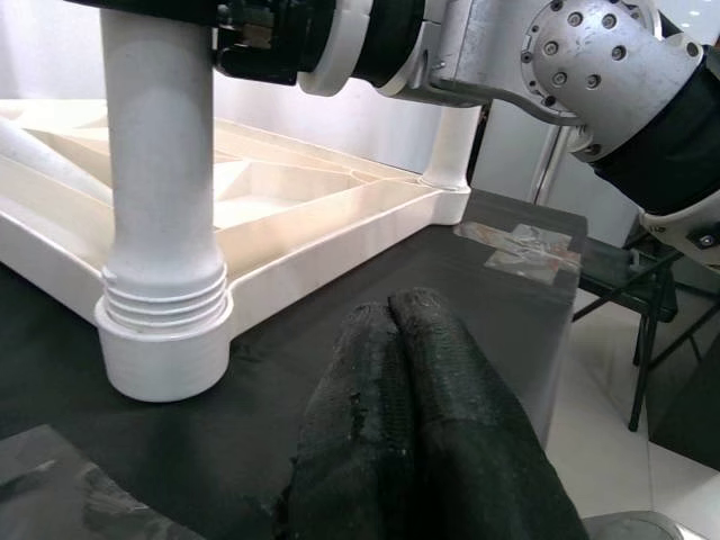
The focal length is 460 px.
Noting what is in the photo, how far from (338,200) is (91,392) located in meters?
0.243

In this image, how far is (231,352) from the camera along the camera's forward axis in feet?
0.854

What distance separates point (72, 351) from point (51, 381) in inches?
0.93

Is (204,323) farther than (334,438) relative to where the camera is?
Yes

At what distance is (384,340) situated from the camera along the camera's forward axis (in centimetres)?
7.6

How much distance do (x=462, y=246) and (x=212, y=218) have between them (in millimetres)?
313

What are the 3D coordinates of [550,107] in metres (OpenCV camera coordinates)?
(0.074, -0.063, 0.185)

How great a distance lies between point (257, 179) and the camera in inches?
18.81

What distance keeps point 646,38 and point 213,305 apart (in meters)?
0.206

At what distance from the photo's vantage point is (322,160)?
566mm

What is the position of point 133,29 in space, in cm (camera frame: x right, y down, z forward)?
(-8.0, -8.1, 15.9)

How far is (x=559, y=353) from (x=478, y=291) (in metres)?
0.086

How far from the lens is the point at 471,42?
0.174 meters

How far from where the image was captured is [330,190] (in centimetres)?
49.0

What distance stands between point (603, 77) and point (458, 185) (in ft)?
1.076

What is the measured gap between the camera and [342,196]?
1.338ft

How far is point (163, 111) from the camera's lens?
0.175m

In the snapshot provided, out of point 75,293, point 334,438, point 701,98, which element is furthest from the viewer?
point 75,293

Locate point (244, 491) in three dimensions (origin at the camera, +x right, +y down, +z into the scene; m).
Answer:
(-0.048, 0.091, 0.184)

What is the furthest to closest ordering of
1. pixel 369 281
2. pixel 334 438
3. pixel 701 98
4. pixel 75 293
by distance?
pixel 369 281
pixel 75 293
pixel 701 98
pixel 334 438

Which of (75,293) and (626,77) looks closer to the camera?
(626,77)

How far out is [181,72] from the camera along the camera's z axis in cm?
17.0

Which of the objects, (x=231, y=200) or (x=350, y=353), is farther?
(x=231, y=200)
